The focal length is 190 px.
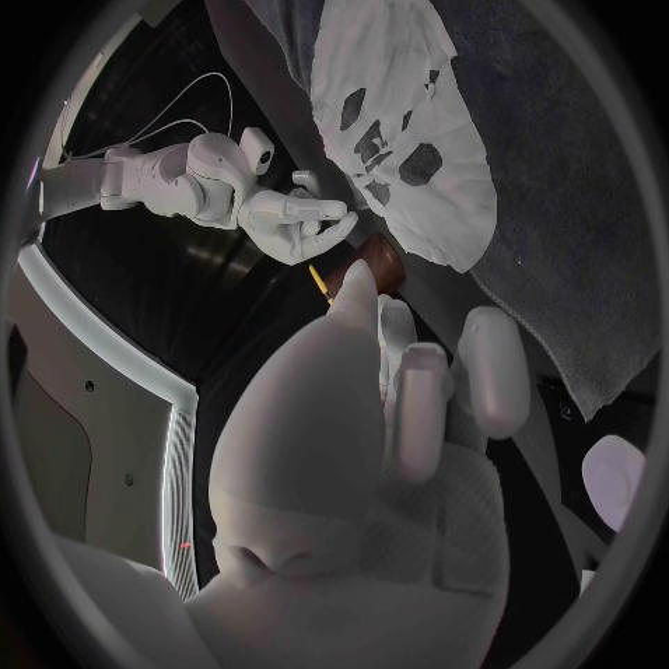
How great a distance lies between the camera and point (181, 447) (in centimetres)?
109.7

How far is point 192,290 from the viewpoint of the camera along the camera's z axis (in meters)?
0.967

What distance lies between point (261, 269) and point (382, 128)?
1.127 m

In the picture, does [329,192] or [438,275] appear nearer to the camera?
[438,275]

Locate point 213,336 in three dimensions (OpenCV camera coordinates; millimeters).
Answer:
(-897, 12, 1240)

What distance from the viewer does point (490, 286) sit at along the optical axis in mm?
107

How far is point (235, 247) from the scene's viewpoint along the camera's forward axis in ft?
3.102

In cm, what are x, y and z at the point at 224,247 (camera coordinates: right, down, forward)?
(-61.5, -39.1, 91.5)

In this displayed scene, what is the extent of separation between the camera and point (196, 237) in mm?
801

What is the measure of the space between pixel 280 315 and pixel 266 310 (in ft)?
0.489

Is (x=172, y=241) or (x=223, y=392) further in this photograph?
(x=223, y=392)

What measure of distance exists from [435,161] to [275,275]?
1.178m

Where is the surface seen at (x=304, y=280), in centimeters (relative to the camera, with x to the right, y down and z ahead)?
(-17.8, -25.5, 109.3)

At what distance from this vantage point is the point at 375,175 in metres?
0.164

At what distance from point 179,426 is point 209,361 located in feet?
1.617

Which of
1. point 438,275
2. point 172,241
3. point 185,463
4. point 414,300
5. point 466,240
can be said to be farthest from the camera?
point 185,463

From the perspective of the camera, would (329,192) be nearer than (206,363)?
Yes

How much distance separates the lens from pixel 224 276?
1.021 metres

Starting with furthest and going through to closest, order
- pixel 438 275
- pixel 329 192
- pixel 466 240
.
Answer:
pixel 329 192
pixel 438 275
pixel 466 240

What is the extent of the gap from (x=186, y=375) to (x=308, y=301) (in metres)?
1.246

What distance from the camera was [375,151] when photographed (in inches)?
5.45

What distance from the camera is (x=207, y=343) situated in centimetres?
125.1

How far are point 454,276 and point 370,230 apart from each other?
191 millimetres
